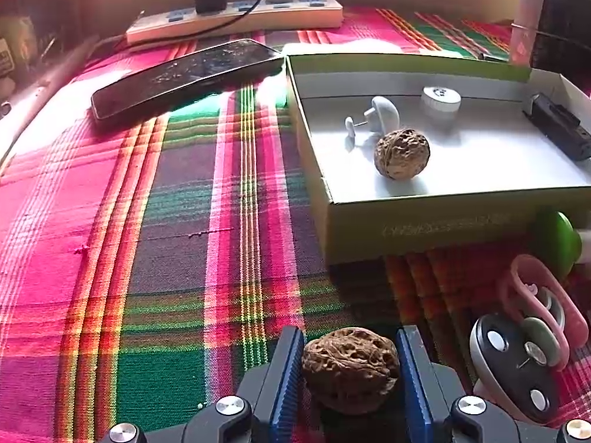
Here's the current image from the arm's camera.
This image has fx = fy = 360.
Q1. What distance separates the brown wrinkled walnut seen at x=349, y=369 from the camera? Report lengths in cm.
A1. 9.6 centimetres

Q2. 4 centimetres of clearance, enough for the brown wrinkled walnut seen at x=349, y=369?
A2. yes

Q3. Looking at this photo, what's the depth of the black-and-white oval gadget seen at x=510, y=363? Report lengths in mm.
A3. 106 millimetres

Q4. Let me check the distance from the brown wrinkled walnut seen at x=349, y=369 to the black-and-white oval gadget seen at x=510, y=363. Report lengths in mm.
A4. 54 millimetres

